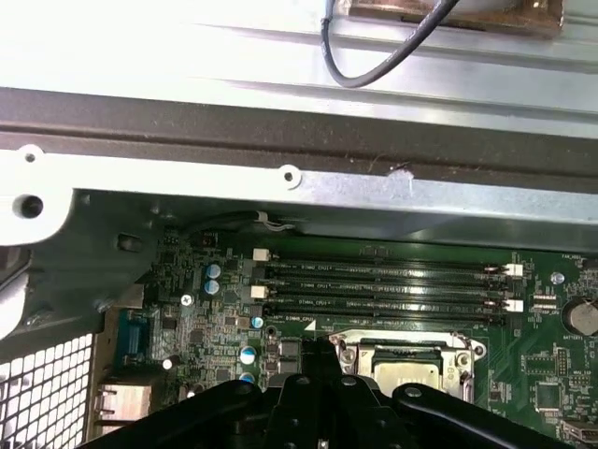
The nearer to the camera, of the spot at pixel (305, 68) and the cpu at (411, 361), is the cpu at (411, 361).
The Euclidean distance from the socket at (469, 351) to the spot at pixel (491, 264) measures 2.2in.
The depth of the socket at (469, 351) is 8.8in.
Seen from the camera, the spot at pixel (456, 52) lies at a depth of 10.8in.
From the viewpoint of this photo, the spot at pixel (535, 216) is 3.1in away.
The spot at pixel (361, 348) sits 8.5in from the camera.
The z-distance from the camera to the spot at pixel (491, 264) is 9.0in.
